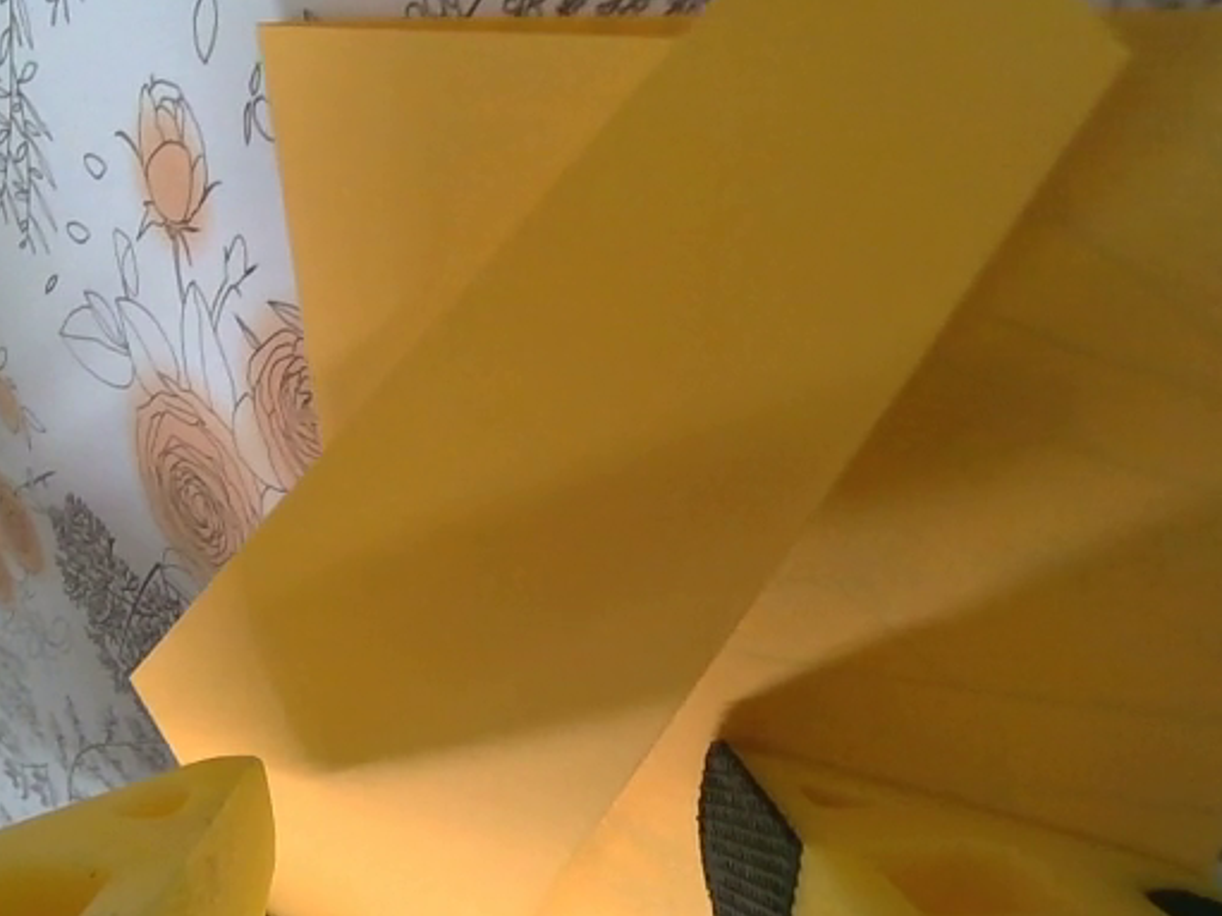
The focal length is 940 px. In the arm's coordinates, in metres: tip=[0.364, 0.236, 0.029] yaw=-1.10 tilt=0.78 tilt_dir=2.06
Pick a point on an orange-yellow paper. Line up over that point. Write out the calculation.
Orange-yellow paper: pixel (453, 642)
Where the gripper would land: (494, 792)
Gap right in the picture ≈ 0.000 m
Gap up in the picture ≈ 0.021 m
Picture right, in the arm's axes = (cos(yaw), sin(yaw)) = (cos(-1.10), sin(-1.10)) = (0.454, -0.891)
Picture up, in the arm's axes = (-sin(yaw), cos(yaw)) = (0.891, 0.454)
Move = gap right × picture right + gap up × picture up = 0.000 × (0.454, -0.891) + 0.021 × (0.891, 0.454) = (0.019, 0.010) m
Target = tip + move = (0.364, 0.236) + (0.019, 0.010) = (0.383, 0.246) m
Length of the move = √(0.019² + 0.010²) = 0.021 m
Already lined up (within 0.02 m)? 0.021 ≥ 0.02, so no
